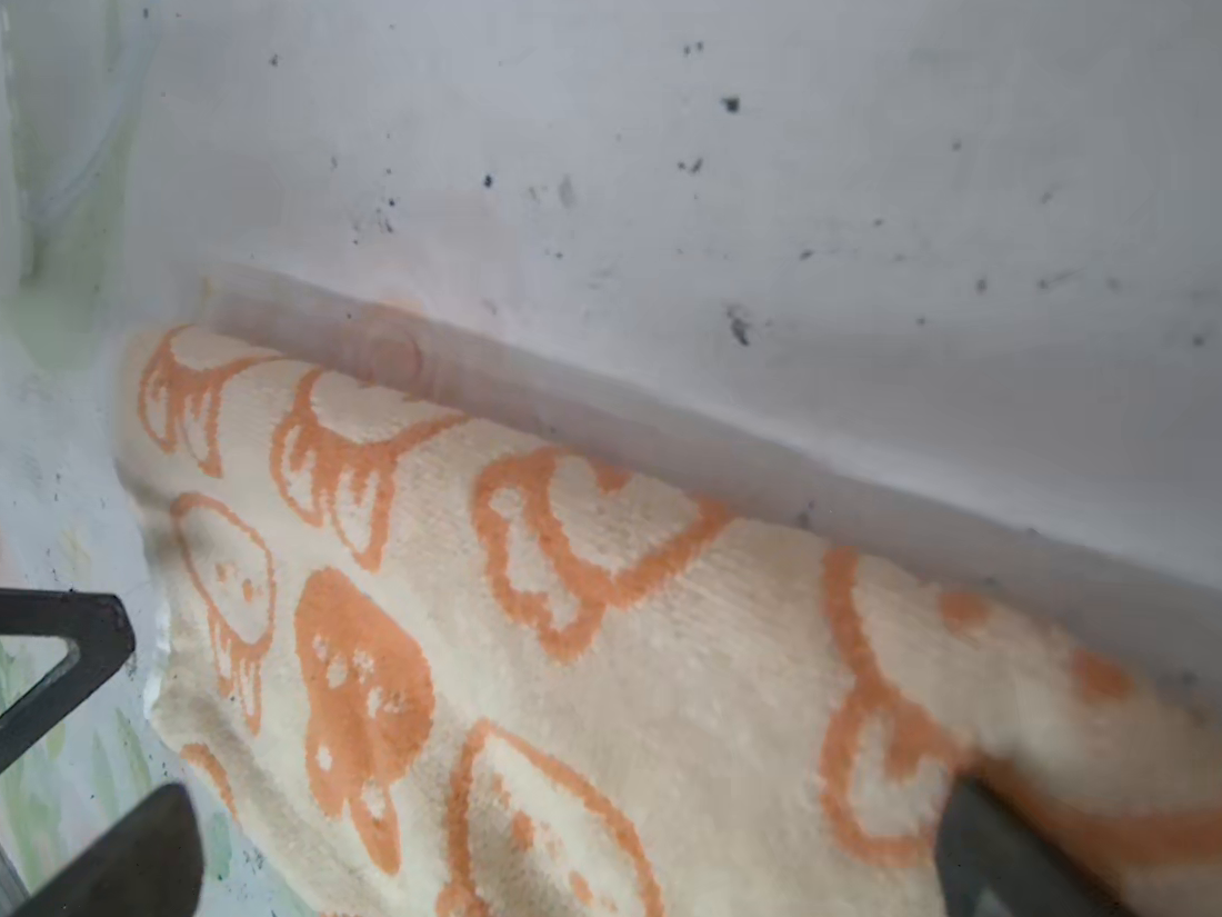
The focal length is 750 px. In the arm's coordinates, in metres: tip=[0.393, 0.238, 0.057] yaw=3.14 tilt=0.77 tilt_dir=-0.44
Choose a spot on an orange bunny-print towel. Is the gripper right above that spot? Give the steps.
Orange bunny-print towel: at (583, 727)
Going straight down, the gripper lands at: (676, 724)
Error right in the image ≈ -0.017 m
Error up in the image ≈ -0.006 m
Image right, in the arm's axes = (cos(yaw), sin(yaw)) = (cos(3.14), sin(3.14)) = (-1.000, 0.002)
Image up, in the arm's axes = (-sin(yaw), cos(yaw)) = (-0.002, -1.000)
Move = error right × image right + error up × image up = -0.017 × (-1.000, 0.002) + (-0.006) × (-0.002, -1.000) = (0.017, 0.006) m
Target = tip + move = (0.393, 0.238) + (0.017, 0.006) = (0.410, 0.244) m
Distance to move = √(0.017² + 0.006²) = 0.018 m
Lined up (within 0.02 m)? 0.018 < 0.02, so yes
